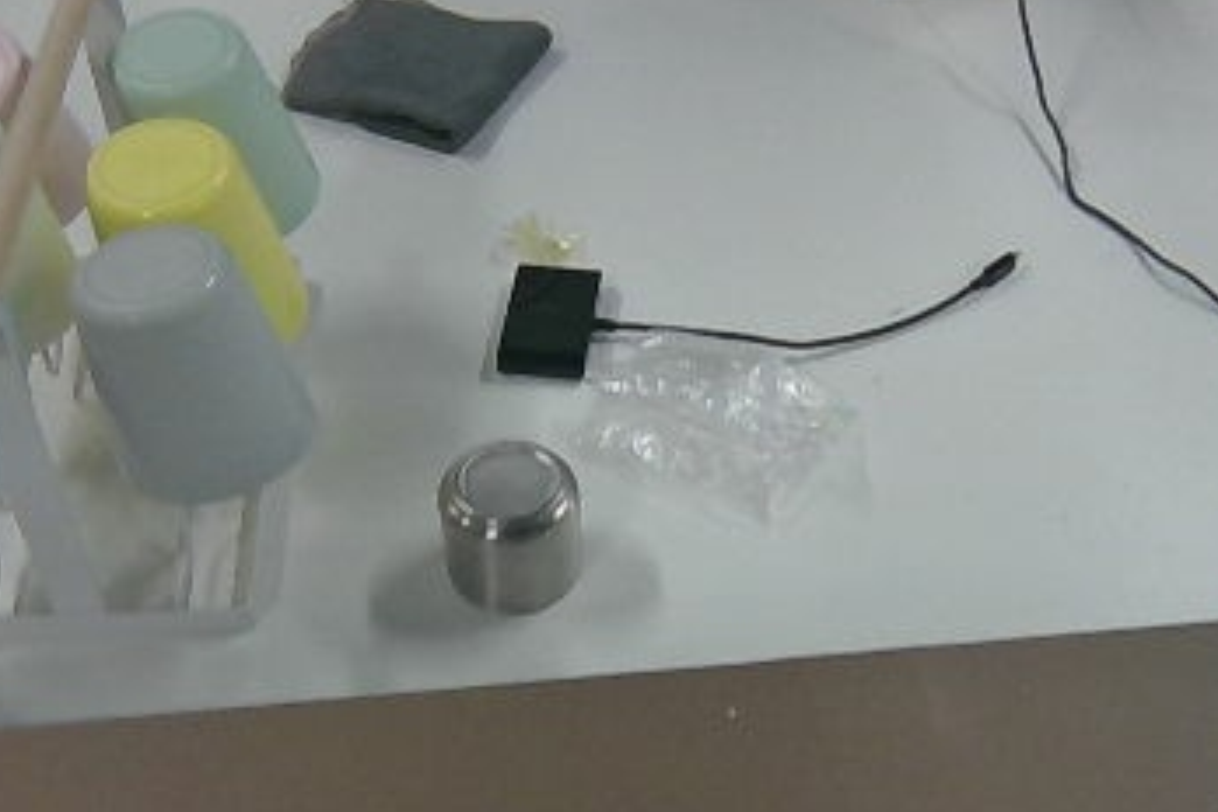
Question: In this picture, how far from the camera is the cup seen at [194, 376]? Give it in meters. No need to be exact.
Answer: Approximately 0.58m.

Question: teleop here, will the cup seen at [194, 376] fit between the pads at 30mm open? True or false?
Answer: False.

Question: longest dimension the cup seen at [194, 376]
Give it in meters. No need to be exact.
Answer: Approximately 0.10m.

